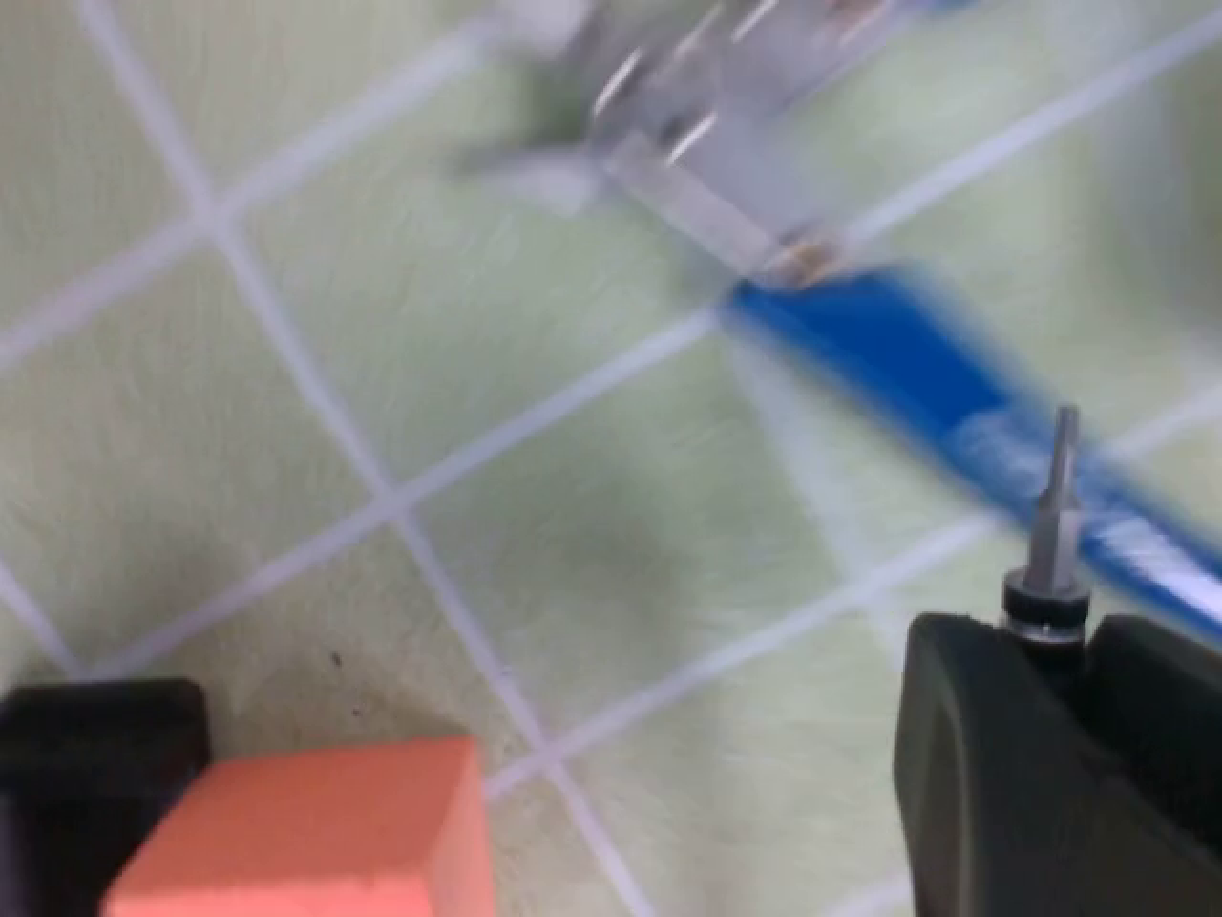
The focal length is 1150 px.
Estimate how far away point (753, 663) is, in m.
0.156
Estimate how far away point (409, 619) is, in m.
0.155
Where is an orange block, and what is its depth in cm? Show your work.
Location: (340, 831)
Edge pixels: (157, 828), (485, 828)
Size in pixels = 485 − 157 = 328 px
Actual size ≈ 4.1 cm
Distance = focal length × actual size ÷ size in pixels = 1150 × 4.1 ÷ 328 = 14.4 cm
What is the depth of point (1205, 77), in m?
0.137
